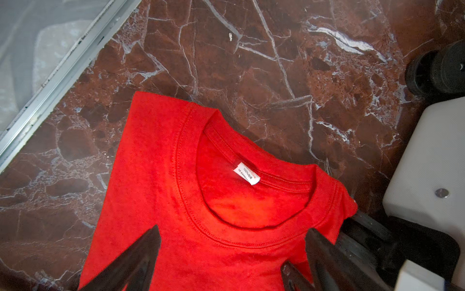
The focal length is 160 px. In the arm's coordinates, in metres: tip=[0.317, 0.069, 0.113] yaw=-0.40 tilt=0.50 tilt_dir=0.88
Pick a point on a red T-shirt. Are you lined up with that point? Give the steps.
Red T-shirt: pixel (233, 226)
Going straight down, the gripper lands at: (218, 197)
Gap right in the picture ≈ 0.016 m
Gap up in the picture ≈ -0.030 m
Picture right, in the arm's axes = (cos(yaw), sin(yaw)) = (cos(-0.40), sin(-0.40)) = (0.921, -0.389)
Picture up, in the arm's axes = (-sin(yaw), cos(yaw)) = (0.389, 0.921)
Move = gap right × picture right + gap up × picture up = 0.016 × (0.921, -0.389) + (-0.030) × (0.389, 0.921) = (0.003, -0.034) m
New position = tip + move = (0.317, 0.069) + (0.003, -0.034) = (0.320, 0.035) m
Length of the move = √(0.003² + (-0.034)²) = 0.034 m
Lined up (within 0.02 m)? 0.034 ≥ 0.02, so no
